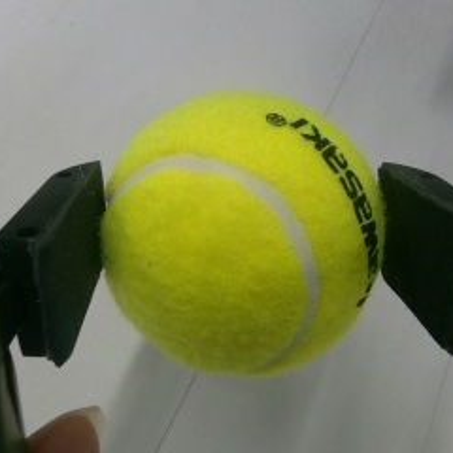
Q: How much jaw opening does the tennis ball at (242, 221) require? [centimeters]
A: roughly 6.5 cm
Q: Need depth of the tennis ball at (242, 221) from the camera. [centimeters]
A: The tennis ball at (242, 221) sits about 8.2 cm away.
